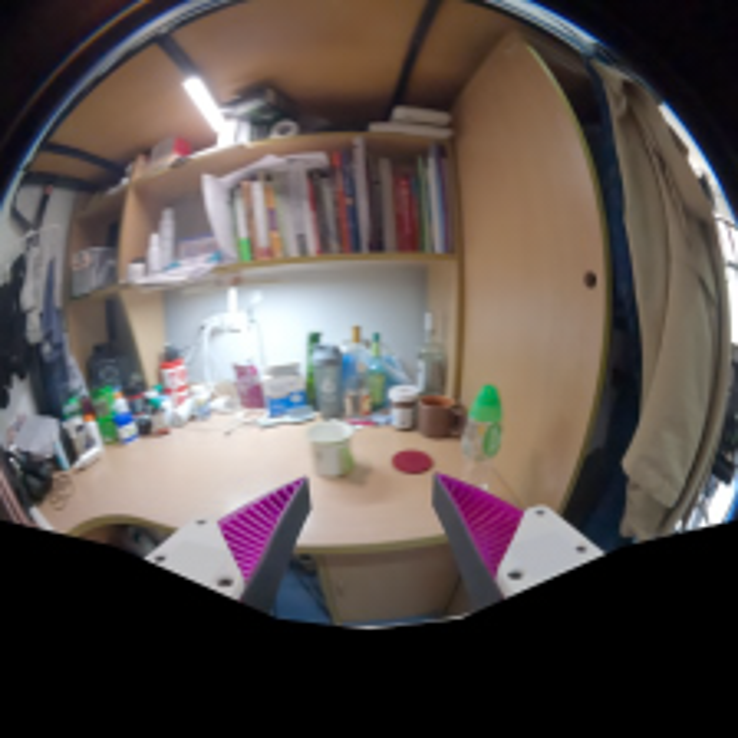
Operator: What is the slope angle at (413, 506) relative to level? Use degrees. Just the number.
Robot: 0
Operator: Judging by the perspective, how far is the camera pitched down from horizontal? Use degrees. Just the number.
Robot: 15
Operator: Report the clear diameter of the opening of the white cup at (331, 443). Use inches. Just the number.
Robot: 3.6
